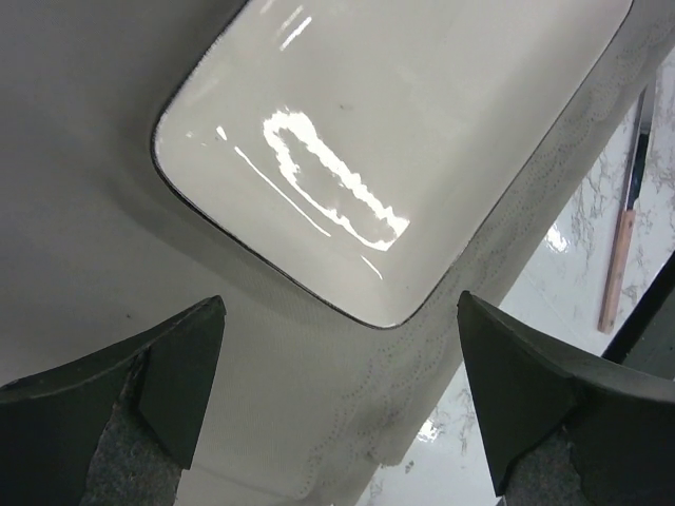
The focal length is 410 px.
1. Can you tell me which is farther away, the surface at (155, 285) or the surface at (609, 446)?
the surface at (155, 285)
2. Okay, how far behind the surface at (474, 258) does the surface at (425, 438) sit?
4.0 centimeters
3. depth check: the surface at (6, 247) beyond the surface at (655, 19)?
no
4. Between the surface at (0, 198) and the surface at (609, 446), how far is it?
20.0 centimeters
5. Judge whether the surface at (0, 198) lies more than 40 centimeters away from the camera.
no
